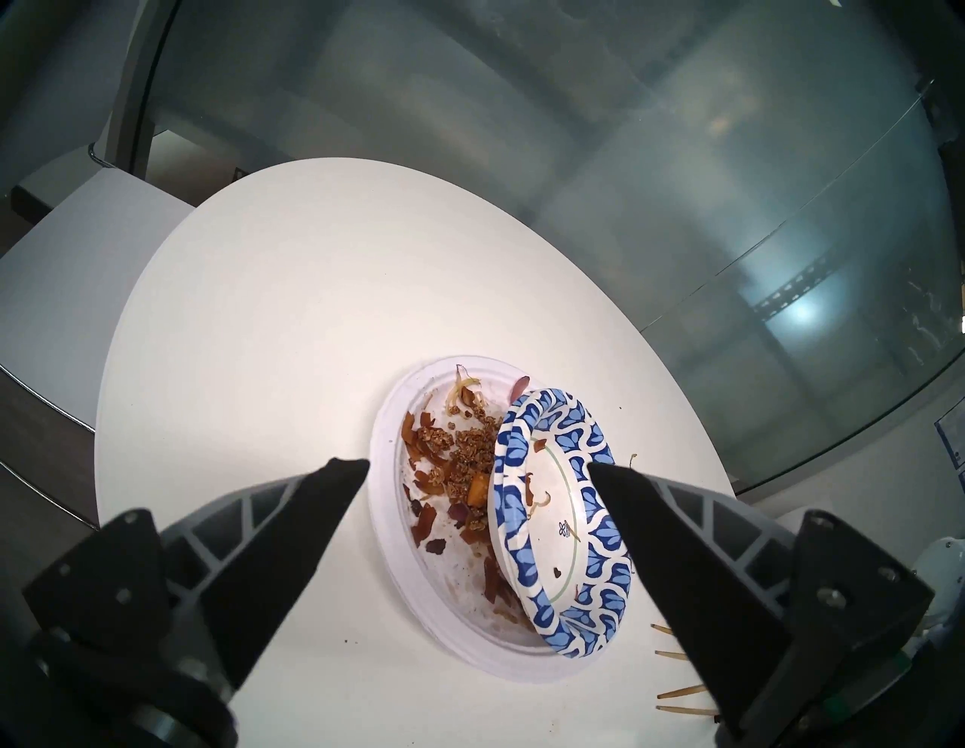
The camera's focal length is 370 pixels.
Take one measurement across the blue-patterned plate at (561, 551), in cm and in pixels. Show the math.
True span: about 16.4 cm
Opposite edges: (535, 391), (578, 656)
Apparent span = sqrt((578 - 535)^2 + (656 - 391)^2) = 268 px
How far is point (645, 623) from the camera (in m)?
0.313
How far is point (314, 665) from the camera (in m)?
0.157
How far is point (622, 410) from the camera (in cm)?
53.3
